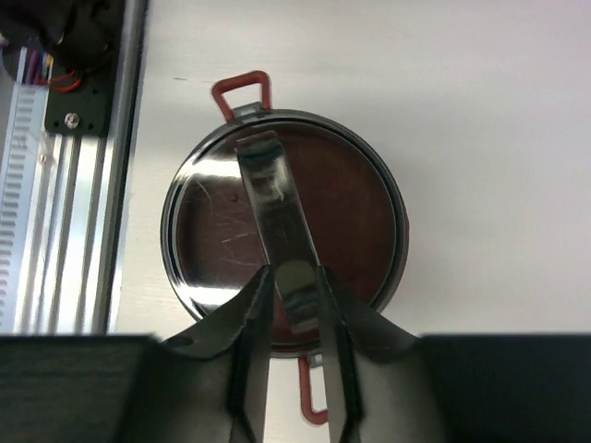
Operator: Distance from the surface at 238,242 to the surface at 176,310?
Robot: 221 mm.
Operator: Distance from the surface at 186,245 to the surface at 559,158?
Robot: 396 mm.
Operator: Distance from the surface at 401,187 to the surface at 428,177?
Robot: 31 mm.
